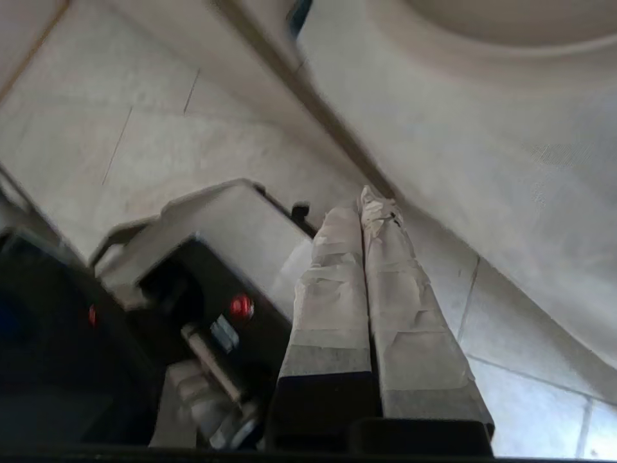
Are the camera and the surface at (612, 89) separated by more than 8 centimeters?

Yes.

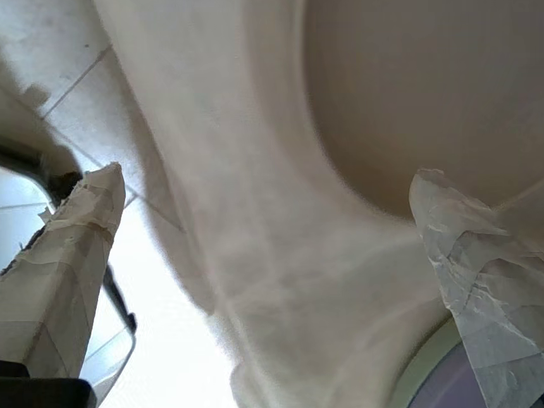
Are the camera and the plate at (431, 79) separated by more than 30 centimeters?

No.

